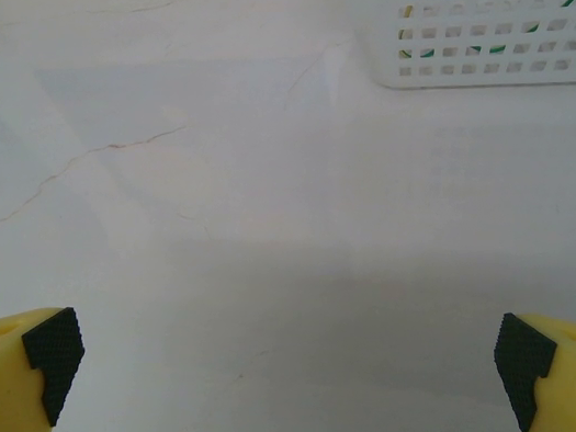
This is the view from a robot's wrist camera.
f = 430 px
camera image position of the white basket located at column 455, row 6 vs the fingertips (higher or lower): higher
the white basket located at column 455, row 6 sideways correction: right 7.3cm
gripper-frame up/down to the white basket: up 5.6cm
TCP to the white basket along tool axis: 13.2cm
